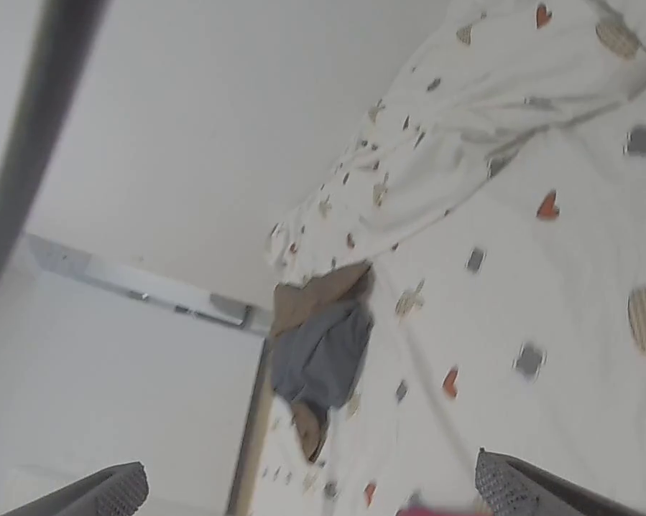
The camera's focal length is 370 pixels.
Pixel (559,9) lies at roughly 0.41 m from the camera.
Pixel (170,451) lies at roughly 2.72 m from the camera.
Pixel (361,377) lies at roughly 0.77 m from the camera.
